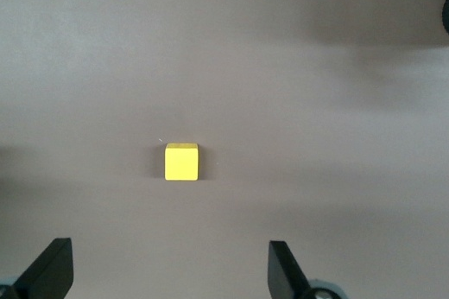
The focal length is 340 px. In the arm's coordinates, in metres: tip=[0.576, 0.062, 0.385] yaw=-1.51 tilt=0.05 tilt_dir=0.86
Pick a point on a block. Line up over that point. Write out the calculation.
Block: pixel (181, 162)
Where the gripper would land: (194, 147)
Error right in the picture ~ -0.018 m
Error up in the picture ~ -0.021 m
Picture right, in the arm's axes = (cos(yaw), sin(yaw)) = (cos(-1.51), sin(-1.51)) = (0.061, -0.998)
Picture up, in the arm's axes = (-sin(yaw), cos(yaw)) = (0.998, 0.061)
Move = error right * picture right + error up * picture up = -0.018 * (0.061, -0.998) + (-0.021) * (0.998, 0.061) = (-0.022, 0.017) m
Goal = tip + move = (0.576, 0.062) + (-0.022, 0.017) = (0.554, 0.079) m
Distance to move = sqrt((-0.022)**2 + 0.017**2) = 0.028 m
Lined up already (within 0.02 m)? 0.028 >= 0.02, so no
